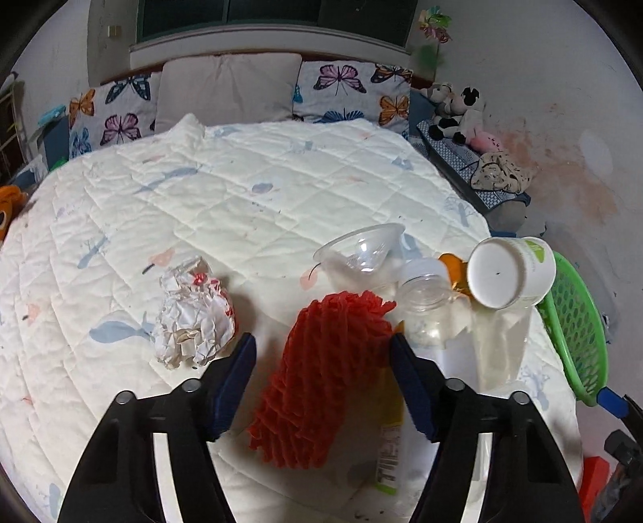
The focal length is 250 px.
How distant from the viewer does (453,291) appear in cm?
17.1

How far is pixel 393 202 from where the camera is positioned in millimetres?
271

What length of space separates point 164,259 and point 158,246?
0.061ft

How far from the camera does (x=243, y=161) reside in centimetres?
28.3

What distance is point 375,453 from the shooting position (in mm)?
117

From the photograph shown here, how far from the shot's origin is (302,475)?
10.5cm

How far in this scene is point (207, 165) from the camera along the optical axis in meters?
0.269

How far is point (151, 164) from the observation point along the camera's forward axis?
0.858 ft

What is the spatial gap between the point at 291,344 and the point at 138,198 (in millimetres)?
249

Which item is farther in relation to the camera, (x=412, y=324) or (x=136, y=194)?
(x=136, y=194)

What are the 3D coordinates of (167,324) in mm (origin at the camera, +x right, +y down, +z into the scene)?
(-74, 25, 102)

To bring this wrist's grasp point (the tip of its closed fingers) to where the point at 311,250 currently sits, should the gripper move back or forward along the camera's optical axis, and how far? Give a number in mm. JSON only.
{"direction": "forward", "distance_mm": 75}

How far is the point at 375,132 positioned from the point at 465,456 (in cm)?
49.6

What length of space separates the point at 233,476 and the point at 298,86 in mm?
1109

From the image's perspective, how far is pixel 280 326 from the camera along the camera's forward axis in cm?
16.1

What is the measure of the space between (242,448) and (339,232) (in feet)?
0.620

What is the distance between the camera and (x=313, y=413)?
0.341 feet

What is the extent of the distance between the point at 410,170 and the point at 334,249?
266 mm

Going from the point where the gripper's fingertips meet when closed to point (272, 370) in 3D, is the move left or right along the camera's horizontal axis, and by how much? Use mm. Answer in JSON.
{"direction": "left", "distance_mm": 30}

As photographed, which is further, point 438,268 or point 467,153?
point 467,153

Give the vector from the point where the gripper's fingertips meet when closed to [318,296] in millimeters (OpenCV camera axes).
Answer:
(-1, -18, 49)

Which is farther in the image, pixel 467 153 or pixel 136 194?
pixel 467 153

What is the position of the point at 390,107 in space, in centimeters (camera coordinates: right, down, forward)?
(31.0, -74.4, 89.9)

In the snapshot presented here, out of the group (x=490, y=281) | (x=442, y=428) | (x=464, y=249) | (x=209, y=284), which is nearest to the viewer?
(x=442, y=428)

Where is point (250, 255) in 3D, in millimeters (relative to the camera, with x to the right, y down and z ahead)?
(-56, -14, 193)

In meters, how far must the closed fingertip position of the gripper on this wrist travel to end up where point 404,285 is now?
0.078

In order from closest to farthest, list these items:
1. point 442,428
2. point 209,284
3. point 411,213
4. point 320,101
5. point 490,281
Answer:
point 442,428, point 209,284, point 490,281, point 411,213, point 320,101
